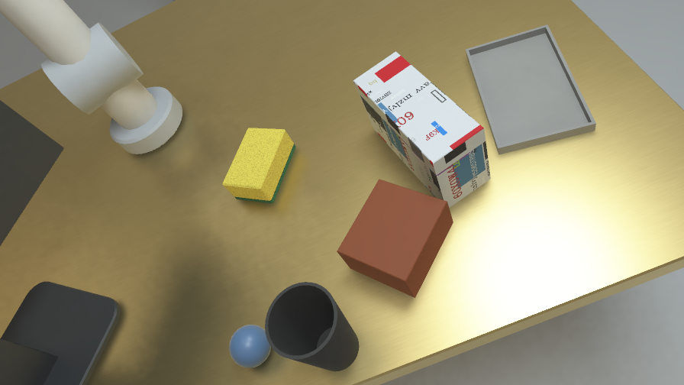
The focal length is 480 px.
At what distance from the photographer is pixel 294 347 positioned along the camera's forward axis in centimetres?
44.9

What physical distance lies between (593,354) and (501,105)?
65.4 cm

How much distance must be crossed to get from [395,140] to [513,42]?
0.221 m

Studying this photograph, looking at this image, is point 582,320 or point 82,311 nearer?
point 82,311

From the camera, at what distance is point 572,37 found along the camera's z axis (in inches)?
23.64

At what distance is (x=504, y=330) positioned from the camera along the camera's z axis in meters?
0.457

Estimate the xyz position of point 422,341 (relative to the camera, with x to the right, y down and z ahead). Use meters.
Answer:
(0.078, 0.144, 0.469)

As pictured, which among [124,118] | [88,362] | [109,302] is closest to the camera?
[88,362]

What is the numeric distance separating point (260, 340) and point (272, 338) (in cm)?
7.5

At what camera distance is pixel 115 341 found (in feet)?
1.922

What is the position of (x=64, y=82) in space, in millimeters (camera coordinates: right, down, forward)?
(-363, -144, 631)

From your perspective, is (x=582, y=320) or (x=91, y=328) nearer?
(x=91, y=328)

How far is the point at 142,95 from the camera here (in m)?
0.714

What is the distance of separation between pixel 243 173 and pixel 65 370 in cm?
31.5

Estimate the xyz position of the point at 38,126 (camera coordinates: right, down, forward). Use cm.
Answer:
(-55.9, -12.2, 89.0)

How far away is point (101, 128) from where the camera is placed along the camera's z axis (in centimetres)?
82.3

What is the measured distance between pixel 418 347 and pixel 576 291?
15.6 centimetres

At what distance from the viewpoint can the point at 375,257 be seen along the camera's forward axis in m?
0.478

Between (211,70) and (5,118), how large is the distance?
1.102ft

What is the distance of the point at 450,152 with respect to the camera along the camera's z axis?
461mm

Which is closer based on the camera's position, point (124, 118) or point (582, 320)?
point (124, 118)

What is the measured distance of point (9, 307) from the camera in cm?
67.3

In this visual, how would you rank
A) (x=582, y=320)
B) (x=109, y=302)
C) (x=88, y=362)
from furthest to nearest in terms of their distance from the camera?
(x=582, y=320) > (x=109, y=302) > (x=88, y=362)
